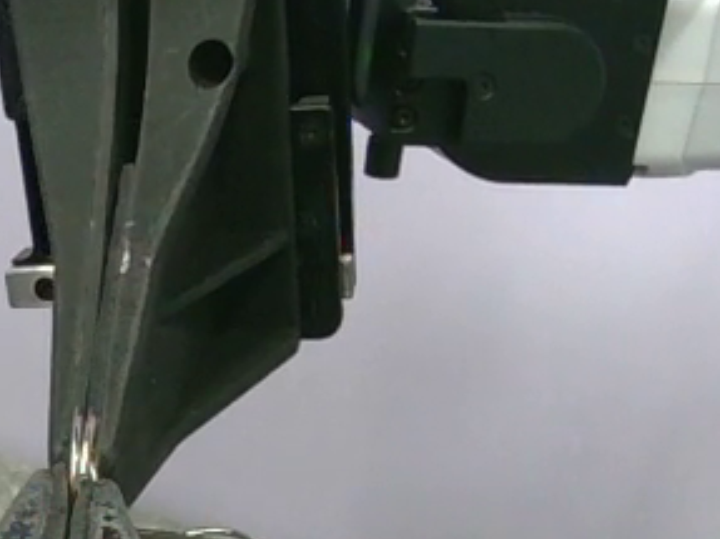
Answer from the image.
I'd like to know the distance between point (176, 114) and point (432, 58). I need it in inches. Answer: 4.4 inches.
Tell me the distance from the camera to point (513, 134). I need it in inches. Answer: 11.8 inches.
How far away does point (432, 58) sit from the point where this was shot (inches)? Answer: 11.4 inches.
